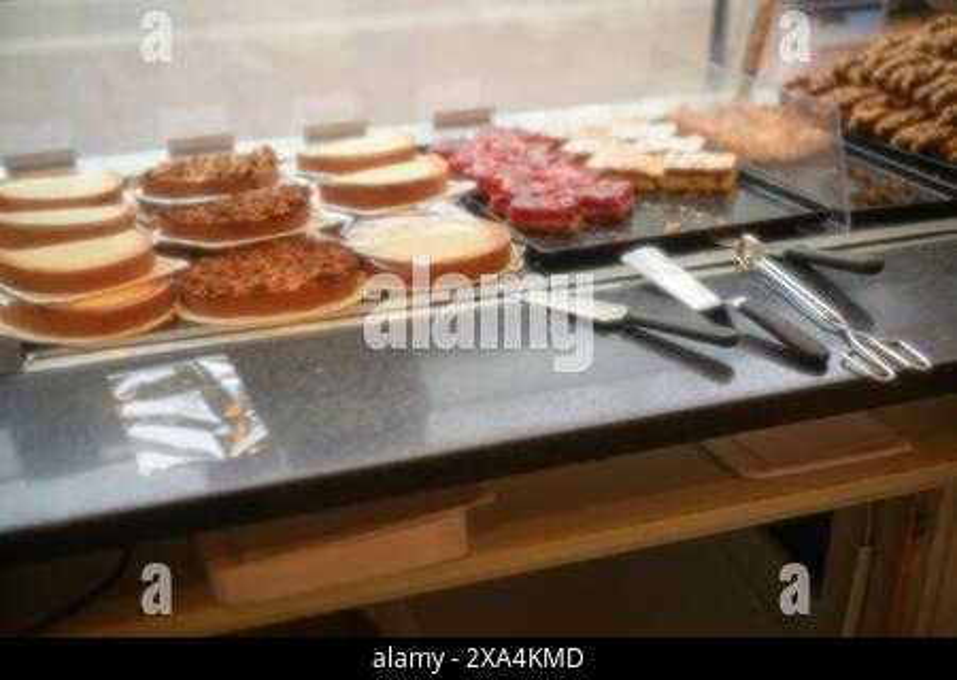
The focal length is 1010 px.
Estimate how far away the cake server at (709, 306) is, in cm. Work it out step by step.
Edges: (626, 253), (828, 361)
True size ≈ 25.1 cm
Apparent size = sqrt((828 - 626)^2 + (361 - 253)^2) = 229 px
Distance = focal length * true size / apparent size = 1010 * 25.1 / 229 = 110.7 cm
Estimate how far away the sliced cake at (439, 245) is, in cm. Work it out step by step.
Edges: (346, 245), (511, 234)
True size ≈ 19.8 cm
Apparent size = sqrt((511 - 346)^2 + (245 - 234)^2) = 165 px
Distance = focal length * true size / apparent size = 1010 * 19.8 / 165 = 121.2 cm
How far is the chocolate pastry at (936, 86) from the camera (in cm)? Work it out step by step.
Edges: (909, 96), (956, 71)
True size ≈ 8.5 cm
Apparent size = sqrt((956 - 909)^2 + (96 - 71)^2) = 53 px
Distance = focal length * true size / apparent size = 1010 * 8.5 / 53 = 162.0 cm
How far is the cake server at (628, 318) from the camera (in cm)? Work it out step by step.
Edges: (520, 297), (737, 341)
True size ≈ 23.5 cm
Apparent size = sqrt((737 - 520)^2 + (341 - 297)^2) = 221 px
Distance = focal length * true size / apparent size = 1010 * 23.5 / 221 = 107.4 cm
